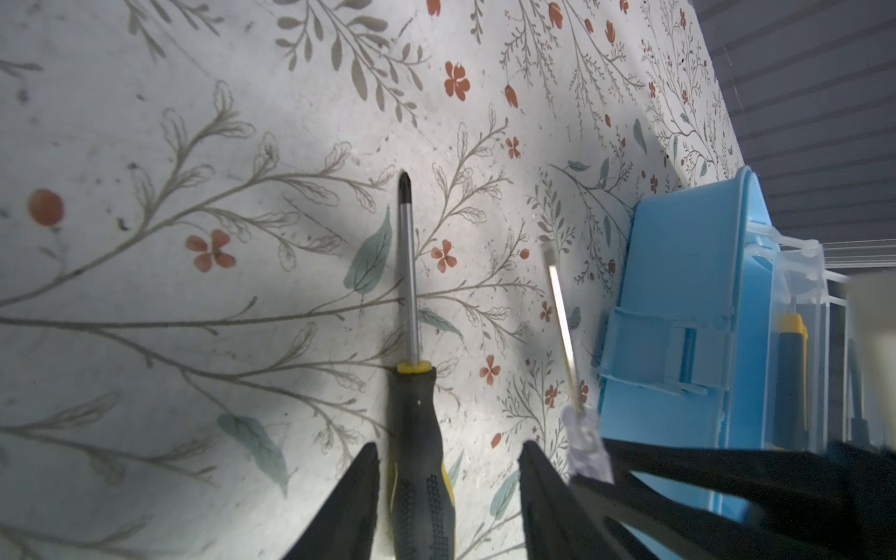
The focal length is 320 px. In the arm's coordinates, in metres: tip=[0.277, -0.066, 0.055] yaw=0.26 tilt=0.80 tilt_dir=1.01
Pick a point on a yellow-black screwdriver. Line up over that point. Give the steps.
Yellow-black screwdriver: pixel (419, 437)
Where the gripper would land: (392, 426)
Gap right in the picture ≈ 0.008 m
Gap up in the picture ≈ -0.004 m
Picture right, in the arm's axes = (cos(yaw), sin(yaw)) = (cos(0.26), sin(0.26)) = (0.966, 0.257)
Picture up, in the arm's axes = (-sin(yaw), cos(yaw)) = (-0.257, 0.966)
Move = gap right × picture right + gap up × picture up = 0.008 × (0.966, 0.257) + (-0.004) × (-0.257, 0.966) = (0.009, -0.002) m
New position = tip + move = (0.277, -0.066) + (0.009, -0.002) = (0.286, -0.068) m
Distance to move = √(0.009² + (-0.002)²) = 0.009 m
Lined up before the move (within 0.02 m)? 0.009 < 0.02, so yes
